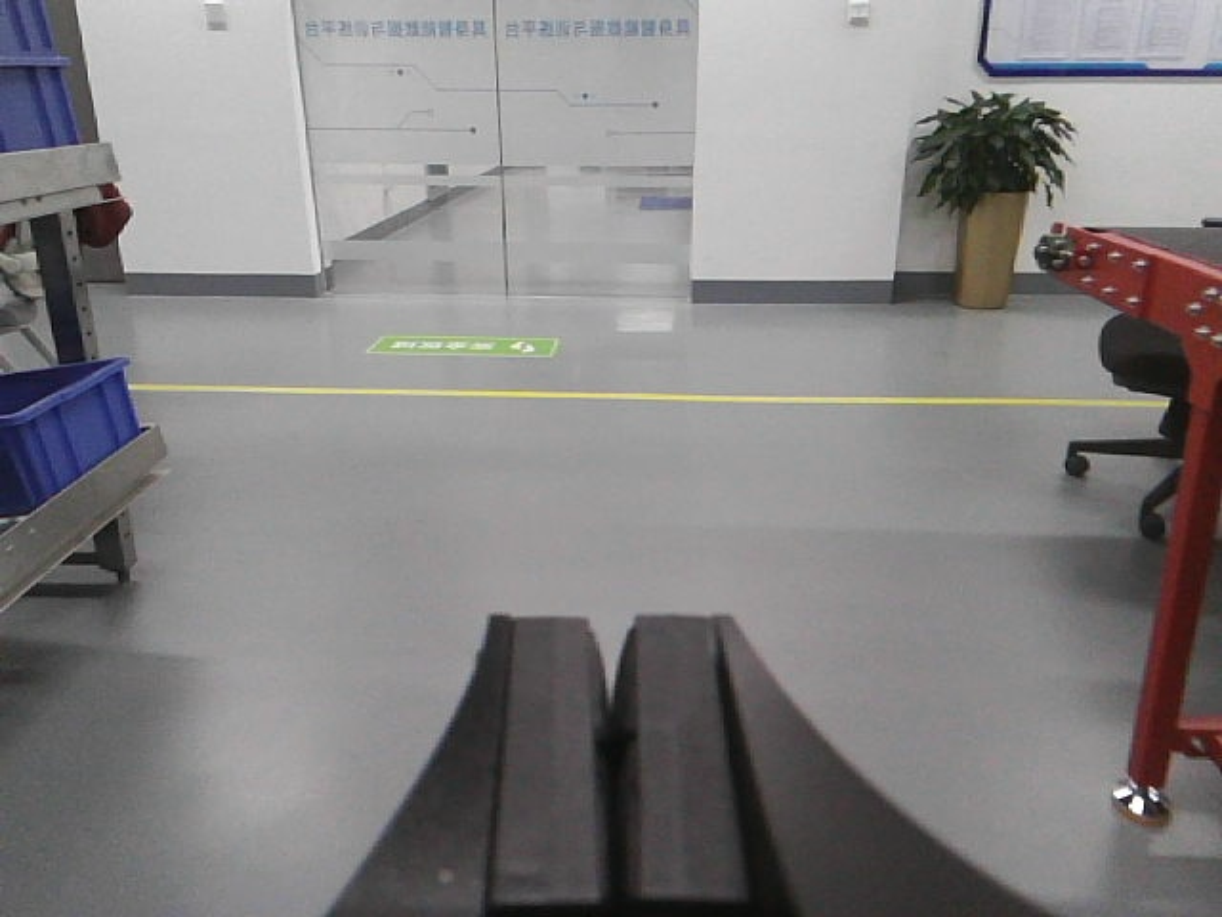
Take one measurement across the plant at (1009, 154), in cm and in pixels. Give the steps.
Actual size ≈ 66.6 cm
Opposite edges: (917, 149), (1068, 158)
Apparent size = √((1068 - 917)² + (158 - 149)²) = 151 px
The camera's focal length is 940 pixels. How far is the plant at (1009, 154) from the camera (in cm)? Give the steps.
Depth = focal length × actual size / apparent size = 940 × 66.6 / 151 = 414.6 cm
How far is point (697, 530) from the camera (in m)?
2.224
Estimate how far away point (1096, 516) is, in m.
2.283
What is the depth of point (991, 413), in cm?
298.6
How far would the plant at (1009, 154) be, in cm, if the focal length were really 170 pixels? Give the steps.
Depth = focal length × actual size / apparent size = 170 × 66.6 / 151 = 75.0 cm
